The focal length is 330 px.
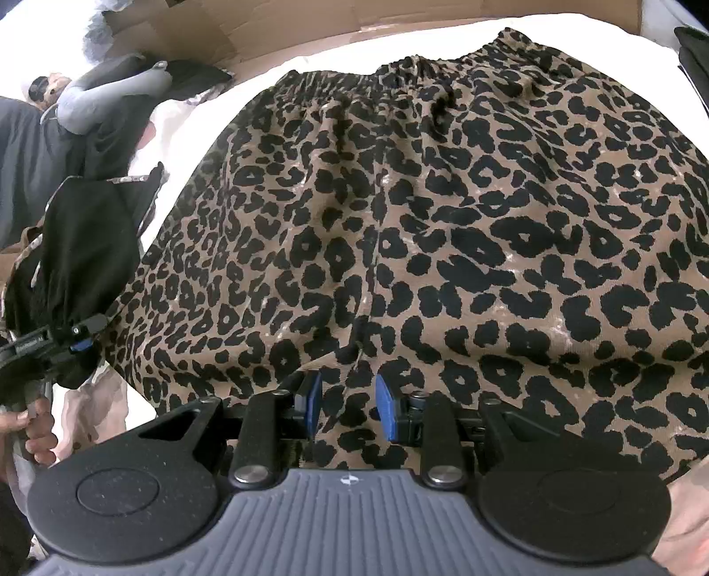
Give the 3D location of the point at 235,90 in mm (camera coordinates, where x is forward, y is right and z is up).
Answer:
(428, -190, 339)

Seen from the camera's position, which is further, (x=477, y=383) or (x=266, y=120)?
(x=266, y=120)

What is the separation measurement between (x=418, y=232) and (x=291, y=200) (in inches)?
4.92

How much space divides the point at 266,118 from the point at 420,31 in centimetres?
24.4

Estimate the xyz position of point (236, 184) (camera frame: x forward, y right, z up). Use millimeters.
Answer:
(283, -109, 108)

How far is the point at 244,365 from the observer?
0.216 metres

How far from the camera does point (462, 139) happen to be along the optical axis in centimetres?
20.5

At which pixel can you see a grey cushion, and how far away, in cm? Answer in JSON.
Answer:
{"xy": [111, 95], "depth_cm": 39.9}

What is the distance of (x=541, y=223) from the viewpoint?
16.3 centimetres

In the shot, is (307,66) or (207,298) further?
(307,66)

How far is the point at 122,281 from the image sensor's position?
32.4 cm

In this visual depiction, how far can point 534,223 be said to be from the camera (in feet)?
0.538

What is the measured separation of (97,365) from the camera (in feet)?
1.025

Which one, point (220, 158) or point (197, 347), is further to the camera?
point (220, 158)

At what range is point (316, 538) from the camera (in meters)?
0.042

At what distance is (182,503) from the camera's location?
0.144 feet

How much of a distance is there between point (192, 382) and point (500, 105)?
0.311 m

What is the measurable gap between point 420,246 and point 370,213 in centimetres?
5.9
